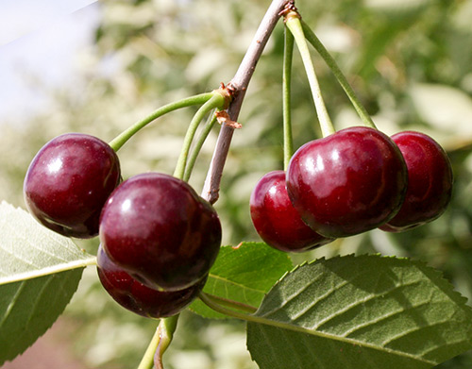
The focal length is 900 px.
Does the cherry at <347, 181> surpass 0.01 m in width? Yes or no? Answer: yes
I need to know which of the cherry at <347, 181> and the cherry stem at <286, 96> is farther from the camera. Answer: the cherry stem
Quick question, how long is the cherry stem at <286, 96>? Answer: 0.032 m
